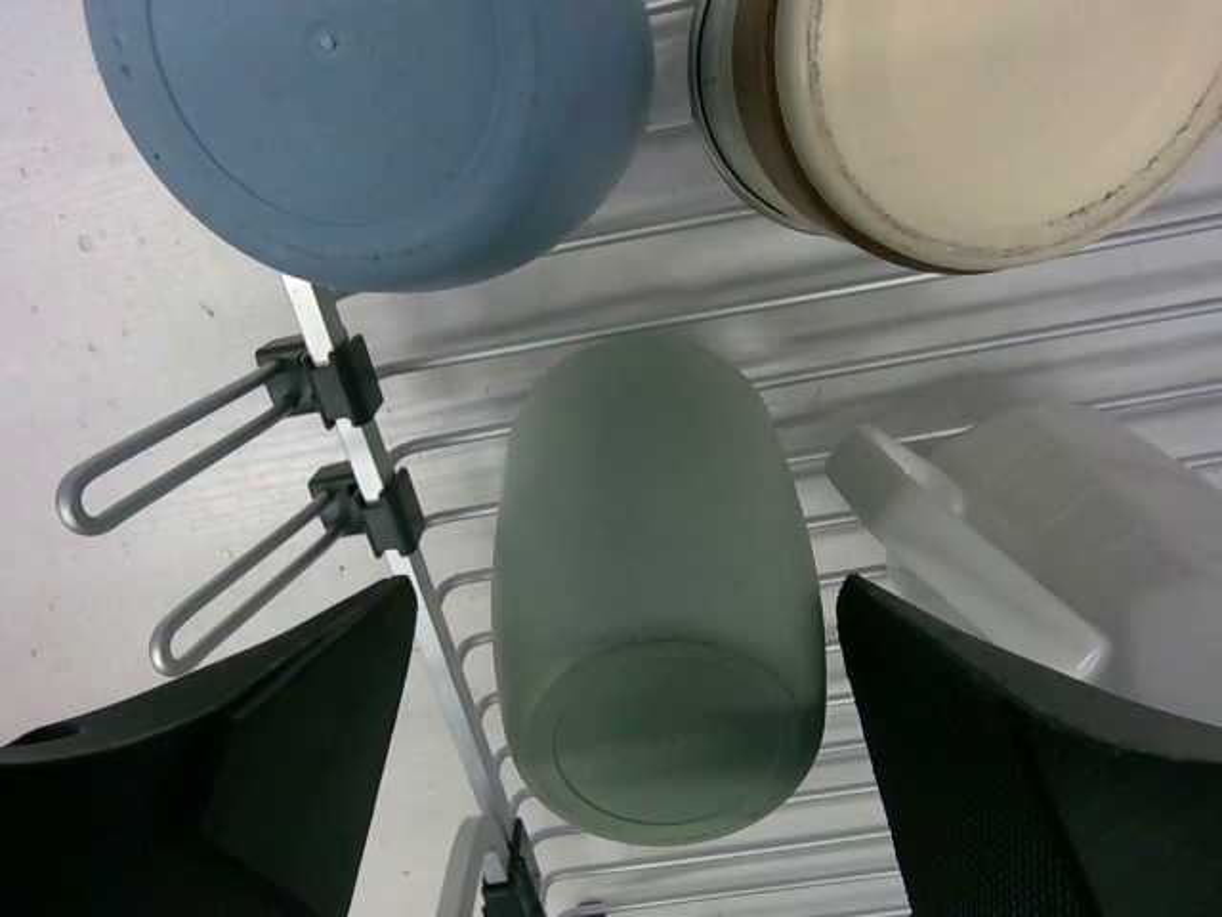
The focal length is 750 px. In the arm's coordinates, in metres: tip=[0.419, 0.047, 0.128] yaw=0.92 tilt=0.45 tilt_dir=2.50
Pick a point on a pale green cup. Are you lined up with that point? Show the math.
Pale green cup: at (648, 554)
Spot straight below the gripper: (619, 560)
Offset right in the picture ≈ 0.005 m
Offset up in the picture ≈ 0.014 m
Picture right, in the arm's axes = (cos(yaw), sin(yaw)) = (cos(0.92), sin(0.92)) = (0.606, 0.796)
Picture up, in the arm's axes = (-sin(yaw), cos(yaw)) = (-0.796, 0.606)
Move = offset right × picture right + offset up × picture up = 0.005 × (0.606, 0.796) + 0.014 × (-0.796, 0.606) = (-0.008, 0.012) m
Goal = tip + move = (0.419, 0.047) + (-0.008, 0.012) = (0.411, 0.059) m
Distance to move = √((-0.008)² + 0.012²) = 0.014 m
Lined up (within 0.02 m)? 0.014 < 0.02, so yes
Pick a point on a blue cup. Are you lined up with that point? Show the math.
Blue cup: at (365, 115)
Spot straight below the gripper: (619, 560)
Offset right in the picture ≈ -0.026 m
Offset up in the picture ≈ 0.079 m
Picture right, in the arm's axes = (cos(yaw), sin(yaw)) = (cos(0.92), sin(0.92)) = (0.606, 0.796)
Picture up, in the arm's axes = (-sin(yaw), cos(yaw)) = (-0.796, 0.606)
Move = offset right × picture right + offset up × picture up = -0.026 × (0.606, 0.796) + 0.079 × (-0.796, 0.606) = (-0.079, 0.027) m
Goal = tip + move = (0.419, 0.047) + (-0.079, 0.027) = (0.340, 0.074) m
Distance to move = √((-0.079)² + 0.027²) = 0.083 m
Lined up (within 0.02 m)? 0.083 ≥ 0.02, so no
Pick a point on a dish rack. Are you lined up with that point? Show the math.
Dish rack: at (995, 325)
Spot straight below the gripper: (619, 560)
Offset right in the picture ≈ 0.123 m
Offset up in the picture ≈ 0.018 m
Picture right, in the arm's axes = (cos(yaw), sin(yaw)) = (cos(0.92), sin(0.92)) = (0.606, 0.796)
Picture up, in the arm's axes = (-sin(yaw), cos(yaw)) = (-0.796, 0.606)
Move = offset right × picture right + offset up × picture up = 0.123 × (0.606, 0.796) + 0.018 × (-0.796, 0.606) = (0.060, 0.109) m
Goal = tip + move = (0.419, 0.047) + (0.060, 0.109) = (0.479, 0.156) m
Distance to move = √(0.060² + 0.109²) = 0.124 m
Lined up (within 0.02 m)? 0.124 ≥ 0.02, so no
